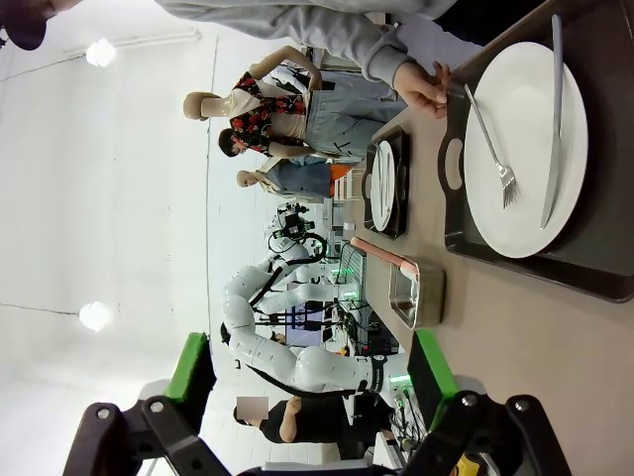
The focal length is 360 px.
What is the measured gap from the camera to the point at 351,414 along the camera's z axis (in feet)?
7.462

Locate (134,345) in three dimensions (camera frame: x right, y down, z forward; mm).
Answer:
(-2916, 1609, 5050)

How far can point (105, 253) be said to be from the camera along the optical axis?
4.870m

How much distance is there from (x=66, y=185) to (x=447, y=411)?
609.3 centimetres

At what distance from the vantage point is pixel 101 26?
4088mm

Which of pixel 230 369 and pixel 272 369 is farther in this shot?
pixel 230 369

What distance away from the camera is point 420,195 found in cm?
75.8

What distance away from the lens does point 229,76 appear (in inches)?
189.67

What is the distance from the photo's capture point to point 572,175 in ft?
0.975

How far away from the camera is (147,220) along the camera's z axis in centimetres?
493.3

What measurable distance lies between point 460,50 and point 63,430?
536.6cm

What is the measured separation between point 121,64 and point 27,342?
4.711m

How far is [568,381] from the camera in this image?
0.951 ft

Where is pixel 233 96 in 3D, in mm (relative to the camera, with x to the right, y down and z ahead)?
(-395, -689, 1556)

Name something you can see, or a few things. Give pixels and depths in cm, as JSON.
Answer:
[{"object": "lamp", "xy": [100, 52], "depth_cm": 289.9}]

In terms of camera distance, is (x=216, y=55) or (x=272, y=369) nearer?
(x=272, y=369)

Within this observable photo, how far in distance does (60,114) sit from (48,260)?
234.5cm

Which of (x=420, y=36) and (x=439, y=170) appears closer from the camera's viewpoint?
(x=439, y=170)
